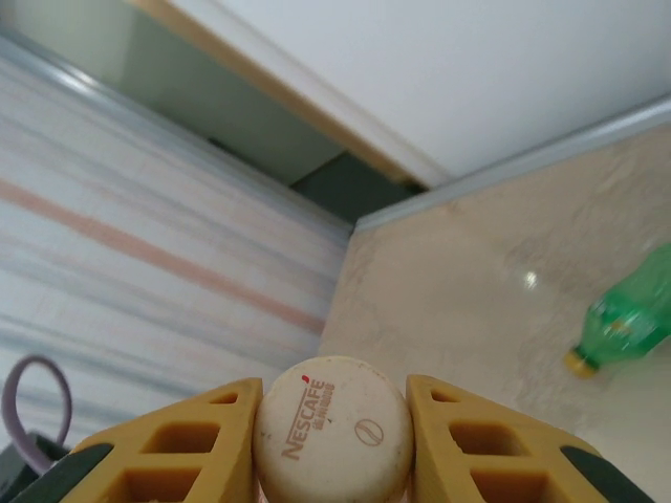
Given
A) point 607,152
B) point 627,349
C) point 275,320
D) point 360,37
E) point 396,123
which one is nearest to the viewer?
point 627,349

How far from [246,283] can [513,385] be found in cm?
59.3

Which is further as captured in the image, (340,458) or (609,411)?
(609,411)

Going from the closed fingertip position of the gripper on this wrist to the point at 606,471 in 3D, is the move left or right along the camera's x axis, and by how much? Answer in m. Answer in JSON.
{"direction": "right", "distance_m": 0.037}

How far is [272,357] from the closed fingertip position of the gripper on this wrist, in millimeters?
861

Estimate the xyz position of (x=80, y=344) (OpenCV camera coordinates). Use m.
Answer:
(-0.451, 0.170, 0.730)

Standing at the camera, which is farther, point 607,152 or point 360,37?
point 360,37

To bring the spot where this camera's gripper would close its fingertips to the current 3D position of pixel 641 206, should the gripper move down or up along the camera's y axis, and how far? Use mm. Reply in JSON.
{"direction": "up", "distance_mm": 82}

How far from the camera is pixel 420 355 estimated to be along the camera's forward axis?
64.6 centimetres

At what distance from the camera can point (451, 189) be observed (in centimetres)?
77.0

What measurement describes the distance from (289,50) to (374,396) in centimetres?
71.2

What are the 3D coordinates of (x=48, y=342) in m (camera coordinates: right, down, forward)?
(-0.491, 0.161, 0.706)

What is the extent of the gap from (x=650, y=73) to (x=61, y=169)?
3.118ft

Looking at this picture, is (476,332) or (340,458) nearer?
(340,458)

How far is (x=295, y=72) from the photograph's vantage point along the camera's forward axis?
72.9 centimetres

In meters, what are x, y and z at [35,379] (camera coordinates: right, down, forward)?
(-0.501, 0.220, 0.687)

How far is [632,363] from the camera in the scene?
1.331ft

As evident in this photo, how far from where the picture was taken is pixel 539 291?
52.5 cm

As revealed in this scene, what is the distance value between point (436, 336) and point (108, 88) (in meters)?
0.764

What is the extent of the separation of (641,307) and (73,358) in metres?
0.828

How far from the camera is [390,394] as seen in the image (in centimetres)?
8.1

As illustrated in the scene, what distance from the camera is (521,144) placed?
0.726 meters

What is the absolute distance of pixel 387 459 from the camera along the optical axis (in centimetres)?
7.2

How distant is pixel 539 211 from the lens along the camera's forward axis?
58.2 centimetres

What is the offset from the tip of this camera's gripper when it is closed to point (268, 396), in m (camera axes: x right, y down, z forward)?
(-0.013, -0.004, -0.012)

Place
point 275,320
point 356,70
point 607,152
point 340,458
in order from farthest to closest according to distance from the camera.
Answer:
point 275,320 → point 356,70 → point 607,152 → point 340,458

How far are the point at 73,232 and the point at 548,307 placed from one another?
789 mm
